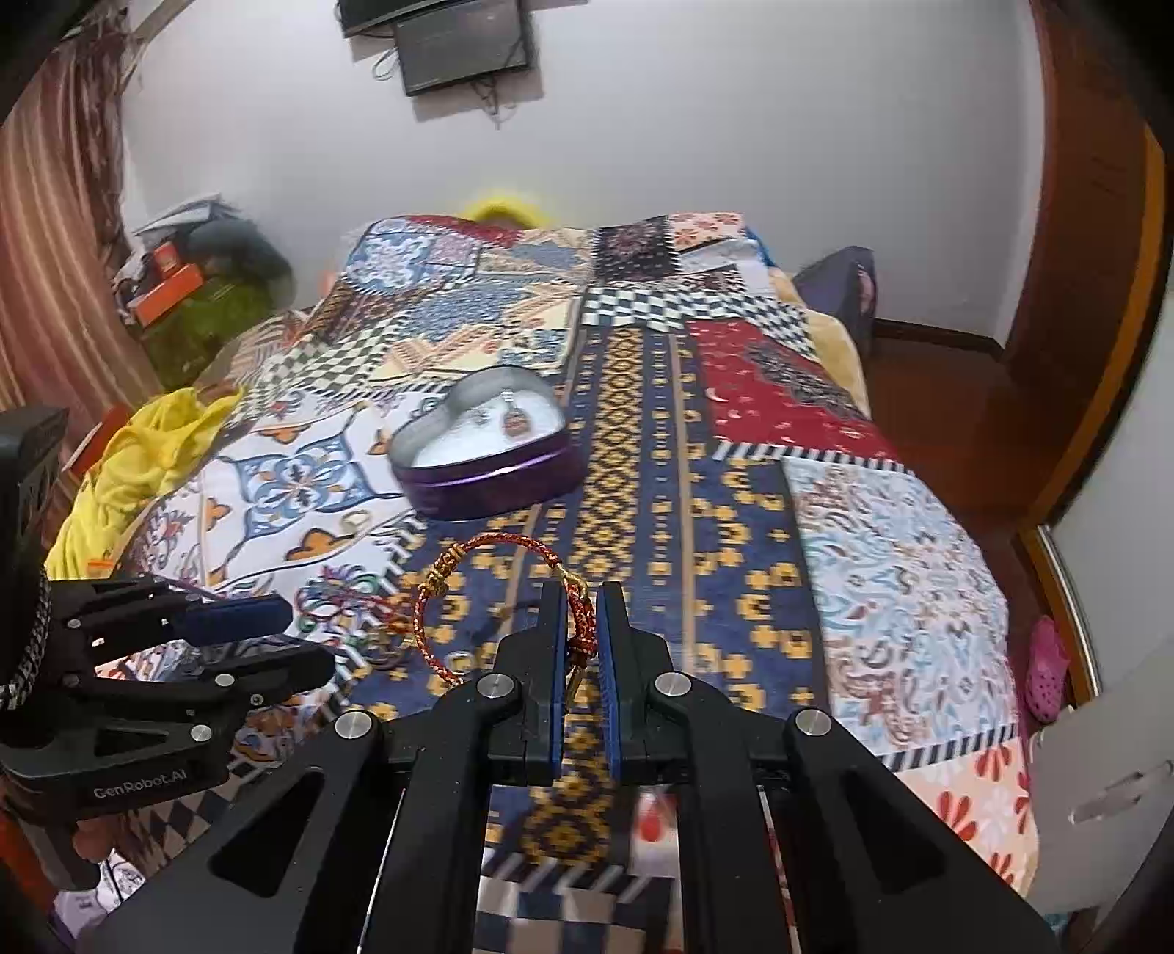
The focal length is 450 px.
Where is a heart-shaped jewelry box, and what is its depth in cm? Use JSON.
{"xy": [519, 445], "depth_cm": 20.7}
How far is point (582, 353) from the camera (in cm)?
33.1
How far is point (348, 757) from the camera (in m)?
0.056
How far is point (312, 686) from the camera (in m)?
0.141
